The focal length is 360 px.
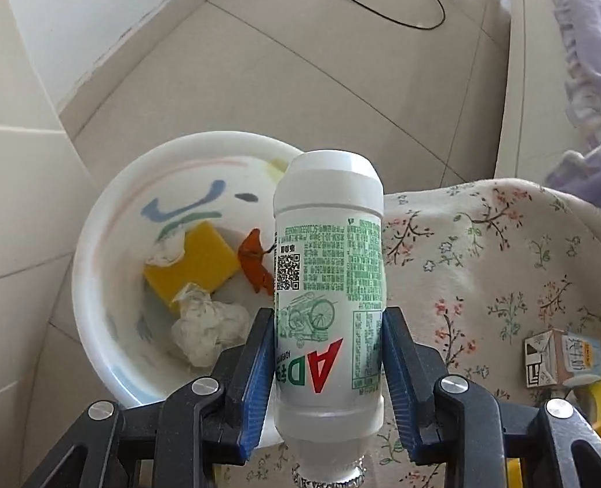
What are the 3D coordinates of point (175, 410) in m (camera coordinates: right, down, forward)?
(-0.029, 0.038, 0.071)

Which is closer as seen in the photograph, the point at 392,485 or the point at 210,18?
the point at 392,485

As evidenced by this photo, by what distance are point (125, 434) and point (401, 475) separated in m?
0.216

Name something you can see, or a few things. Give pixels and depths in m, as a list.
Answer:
- white bin (109, 236): 0.205 m
- small plastic bottle (327, 294): 0.104 m

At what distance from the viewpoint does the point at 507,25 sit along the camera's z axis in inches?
37.99

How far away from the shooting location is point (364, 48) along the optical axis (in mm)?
685

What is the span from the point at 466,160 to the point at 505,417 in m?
0.787

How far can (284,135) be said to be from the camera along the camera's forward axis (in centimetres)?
59.0

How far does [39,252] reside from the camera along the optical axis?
309 mm

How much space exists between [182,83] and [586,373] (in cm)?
68.0

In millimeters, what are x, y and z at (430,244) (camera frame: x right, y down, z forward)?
(99, 1, 262)

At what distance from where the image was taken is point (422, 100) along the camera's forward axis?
2.366 ft

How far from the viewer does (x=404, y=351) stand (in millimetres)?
92

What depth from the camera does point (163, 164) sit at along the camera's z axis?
0.688ft

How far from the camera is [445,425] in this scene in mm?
69

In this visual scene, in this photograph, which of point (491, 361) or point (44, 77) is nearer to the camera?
point (491, 361)

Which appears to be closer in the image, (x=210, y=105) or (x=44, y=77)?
(x=44, y=77)

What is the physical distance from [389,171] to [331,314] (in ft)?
1.962
